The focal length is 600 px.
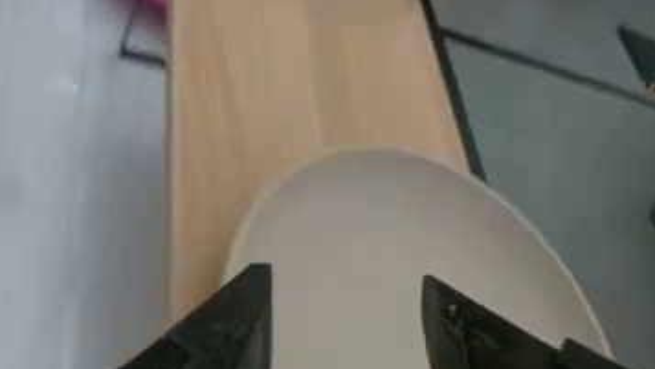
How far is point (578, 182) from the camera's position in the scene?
88.12 inches

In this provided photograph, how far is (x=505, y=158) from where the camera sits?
2.084 meters

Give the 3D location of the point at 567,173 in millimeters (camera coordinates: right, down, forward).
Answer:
(869, -40, 2231)

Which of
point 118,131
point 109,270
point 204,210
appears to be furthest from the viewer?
point 118,131

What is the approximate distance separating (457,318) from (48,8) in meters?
0.474

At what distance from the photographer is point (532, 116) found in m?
2.307

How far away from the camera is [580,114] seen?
2495 millimetres

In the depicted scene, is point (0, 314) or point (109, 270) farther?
point (109, 270)

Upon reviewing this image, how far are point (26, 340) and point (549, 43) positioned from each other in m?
2.709

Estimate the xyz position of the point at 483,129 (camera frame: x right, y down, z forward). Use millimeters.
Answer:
(534, -191, 2103)

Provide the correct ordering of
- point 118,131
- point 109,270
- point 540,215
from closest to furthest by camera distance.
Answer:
point 109,270, point 118,131, point 540,215

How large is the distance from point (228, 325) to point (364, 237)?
0.229 meters

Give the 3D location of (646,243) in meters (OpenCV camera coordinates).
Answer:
(1.165, 0.216, 2.264)

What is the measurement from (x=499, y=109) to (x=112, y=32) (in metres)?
1.926

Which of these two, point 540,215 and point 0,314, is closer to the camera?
point 0,314

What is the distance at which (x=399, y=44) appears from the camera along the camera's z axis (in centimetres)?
41.5

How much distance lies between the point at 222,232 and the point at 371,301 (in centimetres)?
8.1

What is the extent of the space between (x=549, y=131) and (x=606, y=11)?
1.226m

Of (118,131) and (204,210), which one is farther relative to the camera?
(118,131)

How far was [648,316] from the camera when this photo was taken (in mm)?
2051

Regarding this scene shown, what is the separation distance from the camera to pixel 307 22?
0.380 metres

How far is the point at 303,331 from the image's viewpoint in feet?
0.869

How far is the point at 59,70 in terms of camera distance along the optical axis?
0.437 metres
